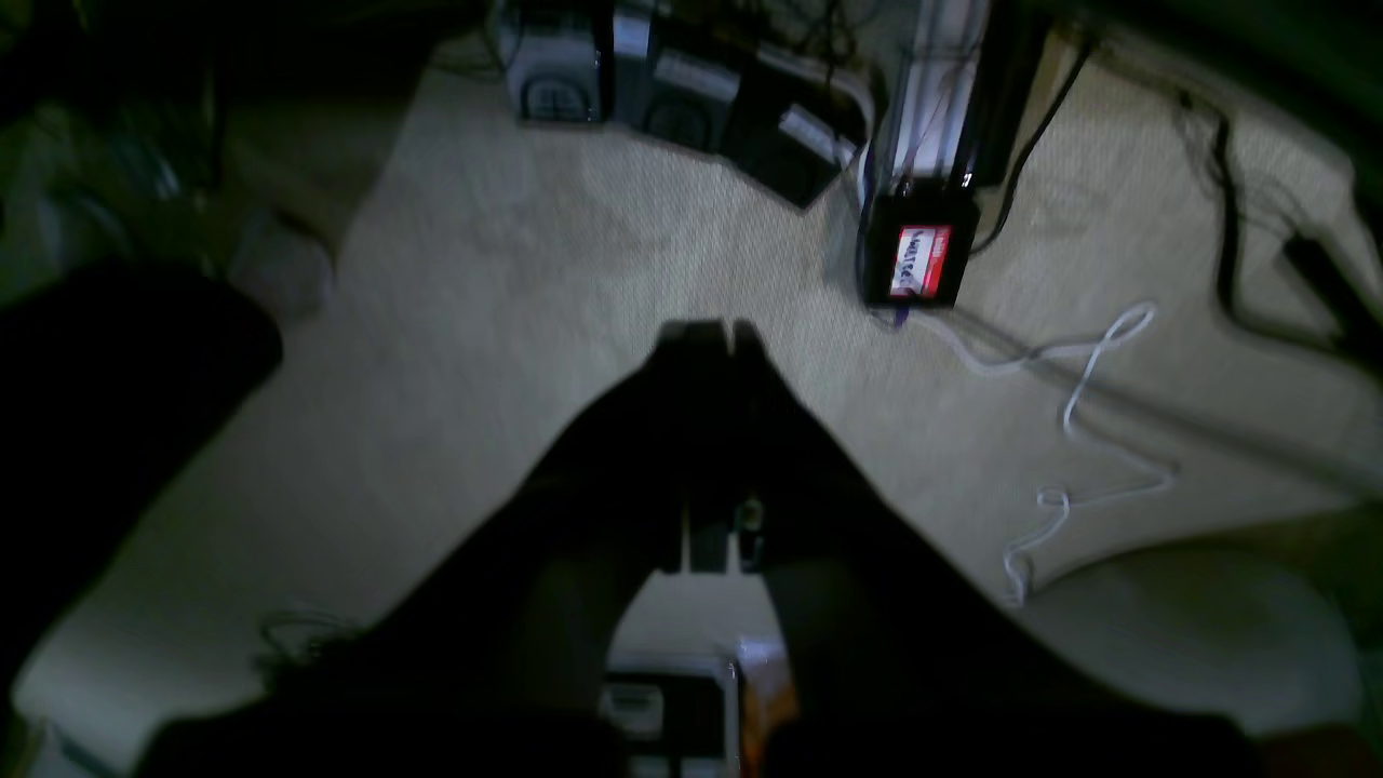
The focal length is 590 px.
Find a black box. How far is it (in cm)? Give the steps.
Pixel: (917, 259)
Opposite edges: (863, 248), (968, 248)
Span in the image = 968 - 863 = 105 px
Physical span ≈ 10.6 cm
Depth = focal length * physical span / span in the image = 590 * 10.6 / 105 = 59.6 cm
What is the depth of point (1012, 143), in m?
0.551
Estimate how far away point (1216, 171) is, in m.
0.615
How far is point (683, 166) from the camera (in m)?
0.616
